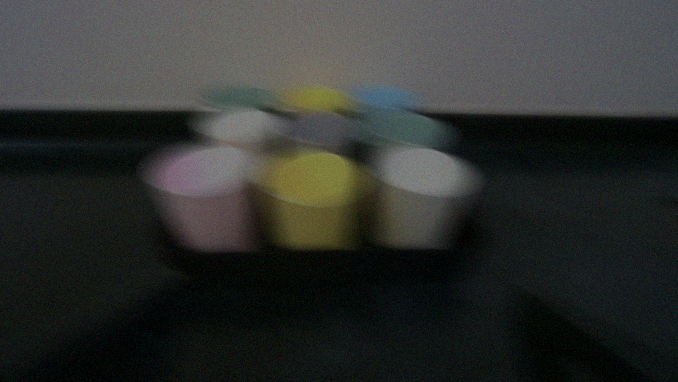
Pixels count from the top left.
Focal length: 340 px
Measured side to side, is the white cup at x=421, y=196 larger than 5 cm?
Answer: Yes
